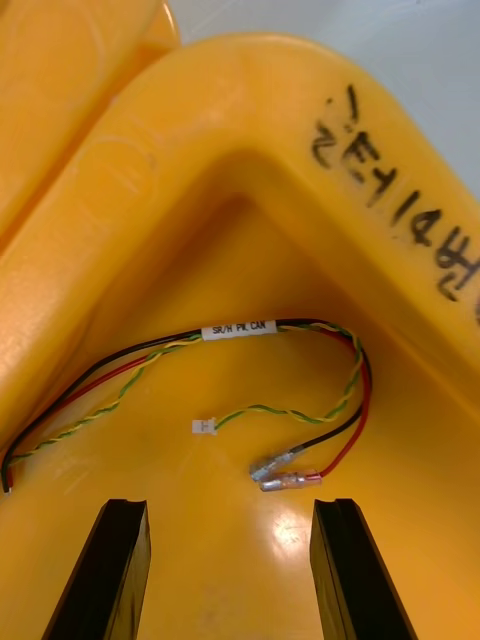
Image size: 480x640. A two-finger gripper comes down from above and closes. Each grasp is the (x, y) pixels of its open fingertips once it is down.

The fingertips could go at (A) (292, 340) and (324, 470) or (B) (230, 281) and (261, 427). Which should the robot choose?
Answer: A

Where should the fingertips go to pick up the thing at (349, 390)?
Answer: [[300, 368], [331, 441]]

